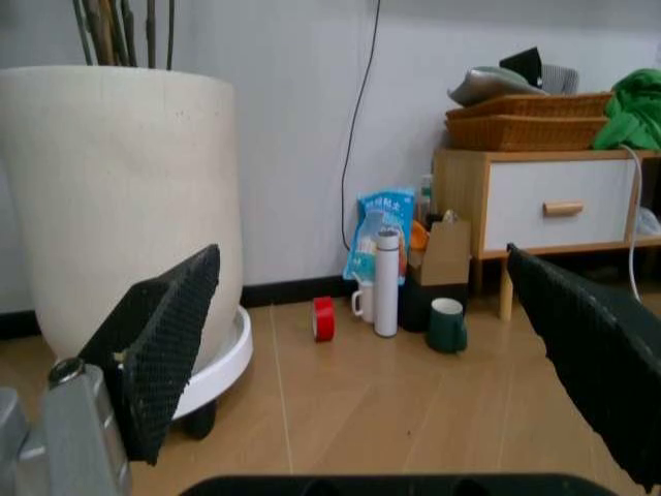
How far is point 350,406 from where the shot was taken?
71.9 cm

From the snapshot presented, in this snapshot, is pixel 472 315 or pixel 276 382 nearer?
pixel 276 382

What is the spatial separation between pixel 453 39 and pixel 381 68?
10.68 inches

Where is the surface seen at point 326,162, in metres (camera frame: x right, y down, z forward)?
(-0.005, -0.222, 1.111)

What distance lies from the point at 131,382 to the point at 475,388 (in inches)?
32.08

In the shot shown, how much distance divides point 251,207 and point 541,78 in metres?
0.92

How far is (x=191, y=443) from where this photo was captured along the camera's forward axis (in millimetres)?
637

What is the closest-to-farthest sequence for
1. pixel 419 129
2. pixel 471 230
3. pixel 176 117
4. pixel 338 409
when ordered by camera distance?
pixel 176 117
pixel 338 409
pixel 471 230
pixel 419 129

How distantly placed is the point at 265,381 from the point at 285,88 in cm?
66.6

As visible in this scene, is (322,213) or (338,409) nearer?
(338,409)

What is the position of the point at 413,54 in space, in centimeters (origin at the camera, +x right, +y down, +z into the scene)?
(28.6, -49.7, 111.4)

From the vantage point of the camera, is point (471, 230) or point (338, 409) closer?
point (338, 409)

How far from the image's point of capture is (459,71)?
45.50 inches

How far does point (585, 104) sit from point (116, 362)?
1.19m

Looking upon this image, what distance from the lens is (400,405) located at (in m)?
0.72

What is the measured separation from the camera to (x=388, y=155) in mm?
1151

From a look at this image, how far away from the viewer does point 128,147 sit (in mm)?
491

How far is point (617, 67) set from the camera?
128.2cm

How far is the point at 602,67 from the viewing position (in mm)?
1269

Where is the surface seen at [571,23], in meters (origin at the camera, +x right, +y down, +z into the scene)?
(0.895, -0.630, 1.214)

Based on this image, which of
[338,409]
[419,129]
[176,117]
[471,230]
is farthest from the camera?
[419,129]

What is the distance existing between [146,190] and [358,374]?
21.68 inches

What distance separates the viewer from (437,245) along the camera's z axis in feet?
3.04
